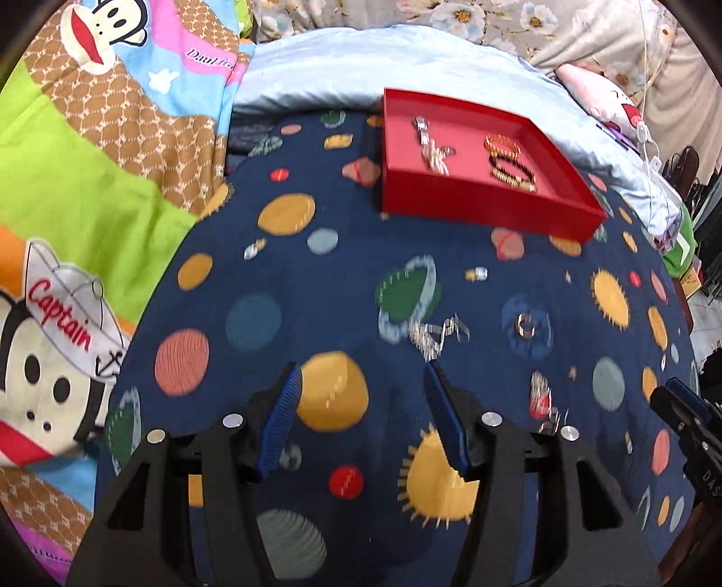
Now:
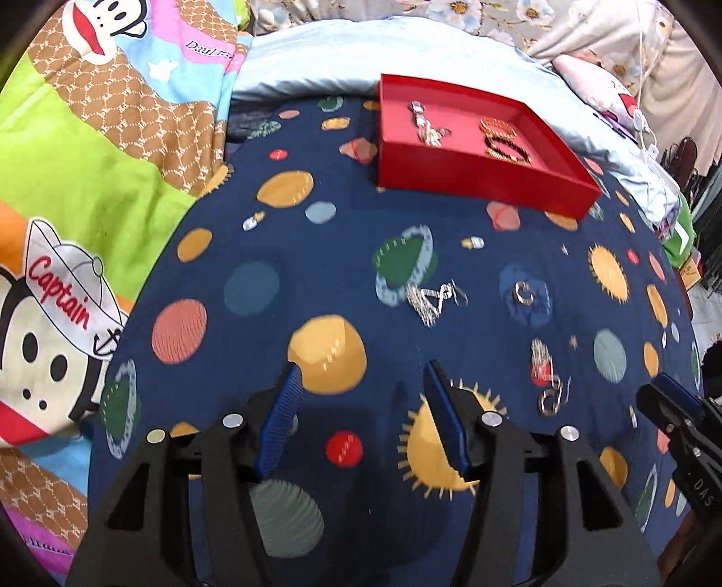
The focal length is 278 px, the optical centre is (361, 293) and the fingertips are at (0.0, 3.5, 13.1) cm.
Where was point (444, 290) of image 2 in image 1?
[446, 325]
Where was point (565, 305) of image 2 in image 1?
[565, 335]
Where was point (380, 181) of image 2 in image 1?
[383, 207]
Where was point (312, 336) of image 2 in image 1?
[314, 373]
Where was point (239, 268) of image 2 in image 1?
[241, 300]
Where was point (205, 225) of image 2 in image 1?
[206, 250]
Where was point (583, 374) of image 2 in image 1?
[581, 404]
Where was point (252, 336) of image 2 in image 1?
[255, 371]
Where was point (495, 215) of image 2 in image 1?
[499, 243]
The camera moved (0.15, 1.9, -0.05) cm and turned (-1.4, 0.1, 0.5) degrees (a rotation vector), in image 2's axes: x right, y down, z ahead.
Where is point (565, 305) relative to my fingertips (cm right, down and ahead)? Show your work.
In image 1: (565, 335)
Lens distortion: too large to triangulate
Estimated depth: about 18.3 cm
Right of the camera: about 16.7 cm
Down from the camera: about 1.0 cm
Offset = (right, down, depth) - fingertips = (16.7, 1.0, 18.3) - (0.0, 3.5, 13.1) = (16.7, -2.5, 5.2) cm
Between the fingers? no
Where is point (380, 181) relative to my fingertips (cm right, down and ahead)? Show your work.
In image 1: (383, 207)
Lens distortion: too large to triangulate
Estimated depth: about 23.0 cm
Right of the camera: about 1.7 cm
Down from the camera: about -9.9 cm
Offset = (right, down, depth) - fingertips = (1.7, -9.9, 23.0) - (0.0, 3.5, 13.1) = (1.7, -13.4, 9.9) cm
Between the fingers? no
